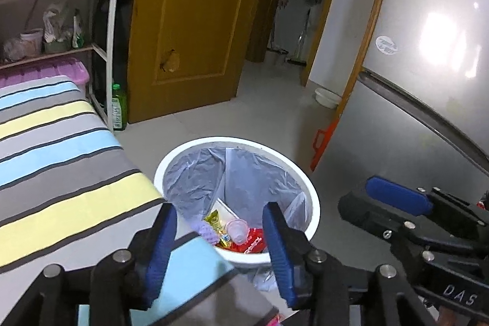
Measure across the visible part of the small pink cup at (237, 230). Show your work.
True span ≈ 5.0 cm
Opposite edges: (232, 219), (244, 243)
Apparent span = √((244 − 232)² + (243 − 219)²) = 27 px
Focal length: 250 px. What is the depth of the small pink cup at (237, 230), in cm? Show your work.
Depth = focal length × true span / apparent span = 250 × 5.0 / 27 = 46.3 cm
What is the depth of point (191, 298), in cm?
16.3
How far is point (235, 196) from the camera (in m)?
0.463
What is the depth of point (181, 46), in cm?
118.9
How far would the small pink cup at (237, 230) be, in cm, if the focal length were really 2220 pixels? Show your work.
Depth = focal length × true span / apparent span = 2220 × 5.0 / 27 = 411.1 cm
